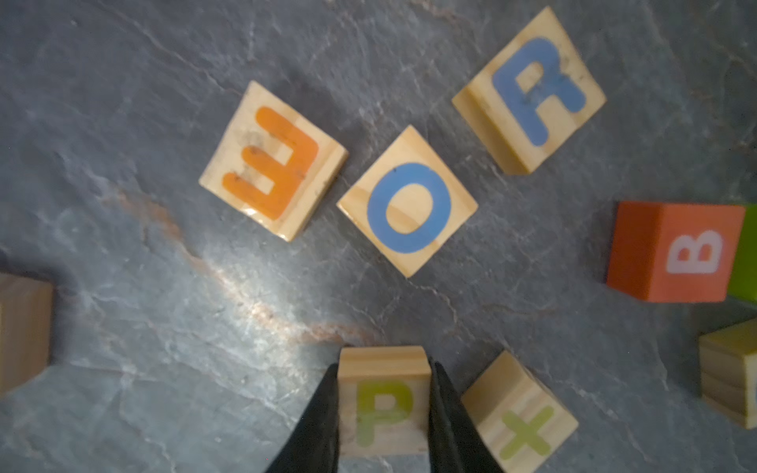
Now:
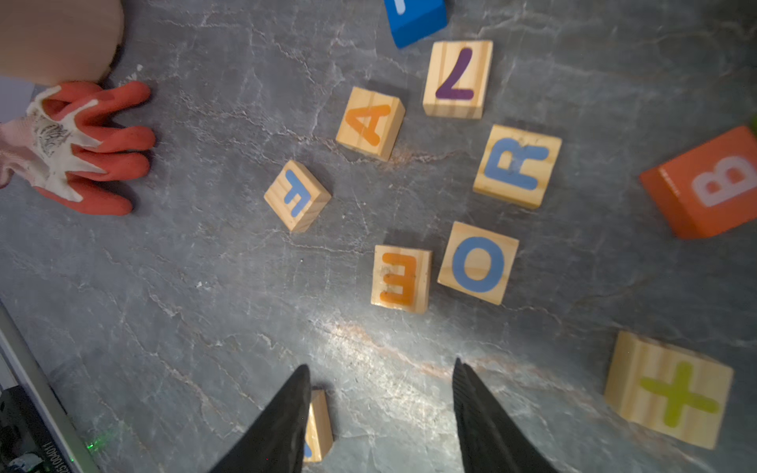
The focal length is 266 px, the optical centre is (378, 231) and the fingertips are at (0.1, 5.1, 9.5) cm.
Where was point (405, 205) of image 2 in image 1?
[339, 53]
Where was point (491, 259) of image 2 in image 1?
[431, 212]
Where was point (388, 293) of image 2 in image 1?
[241, 181]
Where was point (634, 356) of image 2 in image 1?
[515, 389]
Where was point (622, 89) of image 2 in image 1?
[671, 90]
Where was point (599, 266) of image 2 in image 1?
[526, 278]
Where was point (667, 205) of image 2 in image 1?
[624, 248]
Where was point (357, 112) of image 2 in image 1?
out of view
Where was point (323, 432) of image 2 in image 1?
[23, 346]
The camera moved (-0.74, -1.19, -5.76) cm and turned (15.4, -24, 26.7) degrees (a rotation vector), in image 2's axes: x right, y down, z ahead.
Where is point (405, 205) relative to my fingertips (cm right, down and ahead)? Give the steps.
In image 1: (339, 53)
Lens distortion: small
Without the rotation = (339, 53) rotated by (-15.4, 24, -26.7) degrees = (396, 151)
Parallax in y = 151 - 205 = -54 px
Pixels from centre = 151 - 231 = -80 px
Depth = (focal length * move down - pixels from centre * move ahead) / parallax = (266 * (-1.19) - (-80) * (-5.76)) / (-54) = (-316.54 - 460.8) / (-54) = -777.34 / (-54) = 14.4 cm
Right of the camera = (x - centre x) * depth / focal length = (405 - 378) * 14.4 / 266 = 1.5 cm
Down from the camera = (y - centre y) * depth / focal length = (205 - 231) * 14.4 / 266 = -1.4 cm
Offset = (right, down, depth) - fingertips = (1.5, -1.4, 14.4) - (0.1, 5.1, 9.5) = (1.4, -6.5, 4.9) cm
Would the fingertips close on that exact spot? no
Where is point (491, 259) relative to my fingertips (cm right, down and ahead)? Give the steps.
In image 1: (431, 212)
Lens distortion: small
Without the rotation = (431, 212) rotated by (-15.4, 24, -26.7) degrees = (562, 230)
Parallax in x = 562 - 491 = 71 px
Pixels from centre = 562 - 378 = 184 px
Depth = (focal length * move right - pixels from centre * move ahead) / parallax = (266 * (-0.74) - 184 * (-5.76)) / 71 = (-196.84 - (-1059.84)) / 71 = 863 / 71 = 12.2 cm
Right of the camera = (x - centre x) * depth / focal length = (491 - 378) * 12.2 / 266 = 5.2 cm
Down from the camera = (y - centre y) * depth / focal length = (259 - 231) * 12.2 / 266 = 1.3 cm
Offset = (right, down, depth) - fingertips = (5.2, 1.3, 12.2) - (0.1, 5.1, 9.5) = (5.1, -3.8, 2.7) cm
Would the fingertips close on that exact spot? no
